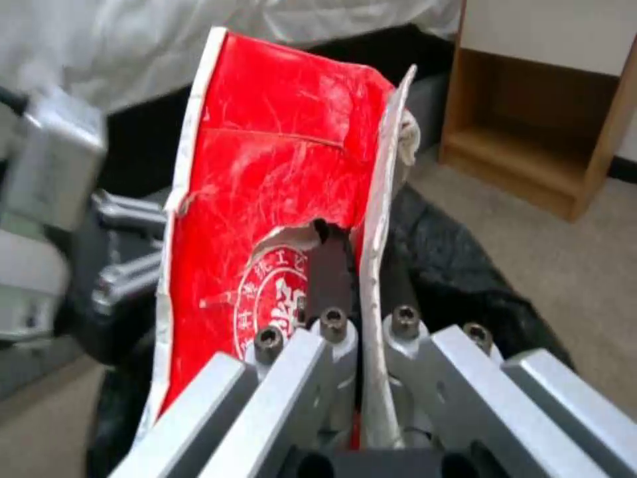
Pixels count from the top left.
Question: Camera-to-packet near (266, 186) range, in cm?
Answer: 13.2 cm

Question: In this picture, how far from the camera is the spot at pixel (551, 126), in cm?
Answer: 106.6 cm

Question: Between the spot at pixel (113, 185) and the spot at pixel (64, 105), what's closest to the camera?
Answer: the spot at pixel (64, 105)

Question: Can you tell how far the spot at pixel (600, 351) is from the camera, in cm?
Answer: 58.2 cm

Question: What's the 3D distance the packet near (266, 186) to the spot at pixel (350, 123), in cm?
Answer: 4.2 cm

Question: Would the spot at pixel (350, 123) be more than 9.1 cm from the camera in this shot? (Y/N)
Answer: Y

